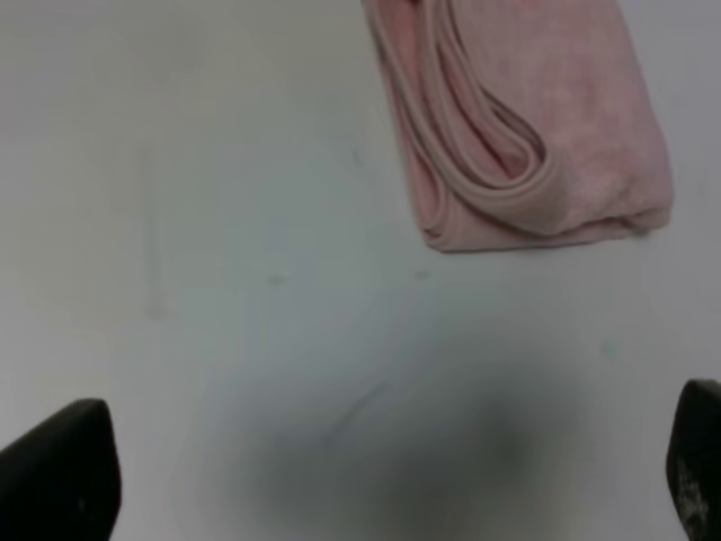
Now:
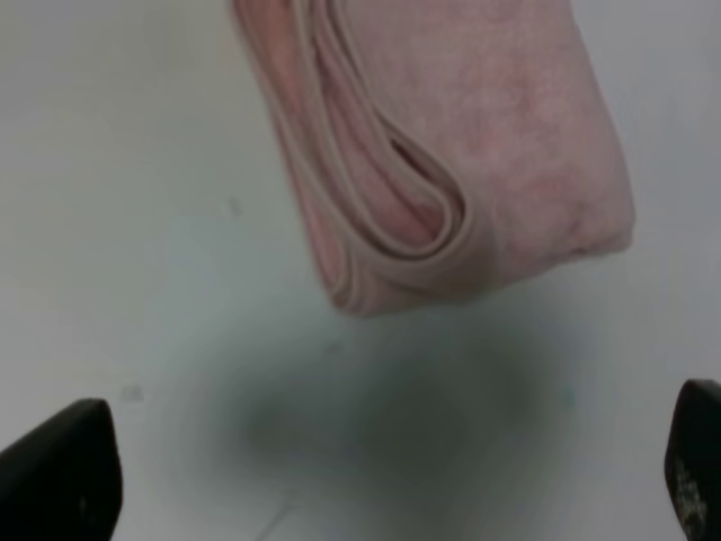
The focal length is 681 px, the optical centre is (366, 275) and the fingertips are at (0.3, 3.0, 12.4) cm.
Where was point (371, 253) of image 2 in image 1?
[469, 185]
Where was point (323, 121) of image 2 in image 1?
[440, 88]
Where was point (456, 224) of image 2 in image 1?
[537, 166]
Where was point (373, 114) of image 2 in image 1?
[477, 86]
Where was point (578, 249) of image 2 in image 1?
[626, 219]
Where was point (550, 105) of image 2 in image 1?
[610, 103]
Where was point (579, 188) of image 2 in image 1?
[631, 164]
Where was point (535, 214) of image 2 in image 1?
[596, 178]
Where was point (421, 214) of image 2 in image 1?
[506, 163]
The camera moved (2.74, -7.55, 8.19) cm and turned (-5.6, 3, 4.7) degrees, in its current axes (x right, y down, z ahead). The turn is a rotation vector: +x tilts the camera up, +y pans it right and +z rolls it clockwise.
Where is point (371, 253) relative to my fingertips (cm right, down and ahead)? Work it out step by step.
Match in image 1: (469, 185)
Lens distortion: small
With the camera's turn undone = (469, 185) rotated by (5.6, -3, -4.7) degrees = (424, 110)
Parallax in y = 110 - 253 = -143 px
Pixels from centre = 110 - 275 = -165 px
Depth = (focal length · move down - pixels from centre · move ahead) / parallax = (681 · (-7.55) - (-165) · 8.19) / (-143) = (-5141.55 - (-1351.35)) / (-143) = -3790.2 / (-143) = 26.5 cm
Right of the camera = (x - centre x) · depth / focal length = (371 - 366) · 26.5 / 681 = 0.2 cm
Down from the camera = (y - centre y) · depth / focal length = (253 - 275) · 26.5 / 681 = -0.9 cm
From the fingertips = (right, down, depth) - fingertips = (0.2, -0.9, 26.5) - (0.3, 3.0, 12.4) = (-0.1, -3.9, 14.1) cm
If I closed now, would that point be between the fingertips? no
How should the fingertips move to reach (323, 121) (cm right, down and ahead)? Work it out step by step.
Match in image 1: (440, 88)
Lens distortion: small
With the camera's turn undone = (440, 88) rotated by (5.6, -3, -4.7) degrees = (387, 11)
Parallax in y = 11 - 121 = -110 px
Pixels from centre = 11 - 275 = -264 px
Depth = (focal length · move down - pixels from centre · move ahead) / parallax = (681 · (-7.55) - (-264) · 8.19) / (-110) = (-5141.55 - (-2162.16)) / (-110) = -2979.39 / (-110) = 27.1 cm
Right of the camera = (x - centre x) · depth / focal length = (323 - 366) · 27.1 / 681 = -1.7 cm
Down from the camera = (y - centre y) · depth / focal length = (121 - 275) · 27.1 / 681 = -6.1 cm
From the fingertips = (right, down, depth) - fingertips = (-1.7, -6.1, 27.1) - (0.3, 3.0, 12.4) = (-2.0, -9.1, 14.7) cm
If I closed now, would that point be between the fingertips? no
